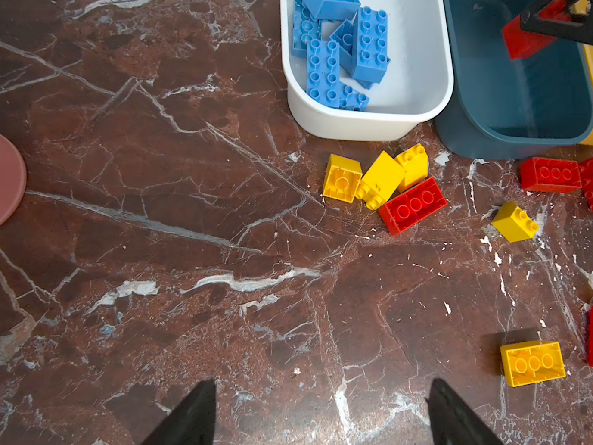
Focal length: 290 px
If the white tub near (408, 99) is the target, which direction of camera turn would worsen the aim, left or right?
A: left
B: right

A: left

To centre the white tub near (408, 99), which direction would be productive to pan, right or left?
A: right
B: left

A: right

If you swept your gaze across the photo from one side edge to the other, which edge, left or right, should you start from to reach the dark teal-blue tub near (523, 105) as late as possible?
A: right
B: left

B: left

